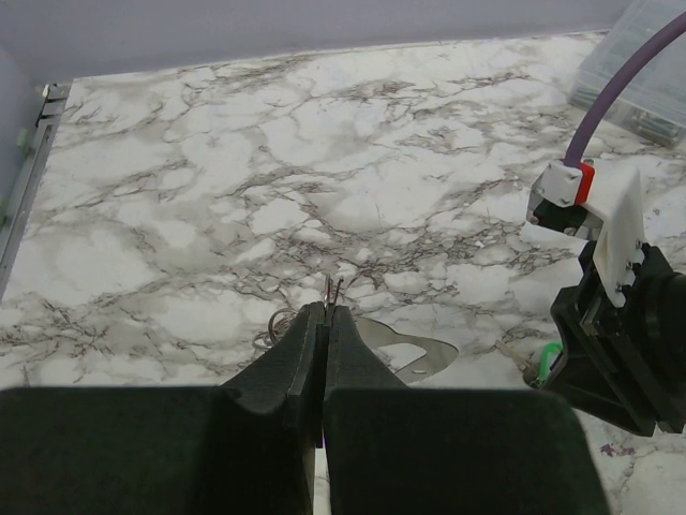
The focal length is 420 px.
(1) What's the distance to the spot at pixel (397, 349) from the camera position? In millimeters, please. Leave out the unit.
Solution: 360
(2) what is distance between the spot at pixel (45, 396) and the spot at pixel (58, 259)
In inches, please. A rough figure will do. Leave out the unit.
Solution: 18
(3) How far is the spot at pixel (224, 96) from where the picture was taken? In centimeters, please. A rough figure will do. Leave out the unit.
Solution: 52
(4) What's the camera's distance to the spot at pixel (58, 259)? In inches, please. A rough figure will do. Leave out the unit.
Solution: 16
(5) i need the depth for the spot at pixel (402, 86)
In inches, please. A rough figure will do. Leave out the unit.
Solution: 20
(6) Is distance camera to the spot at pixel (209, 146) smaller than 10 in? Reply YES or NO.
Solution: NO
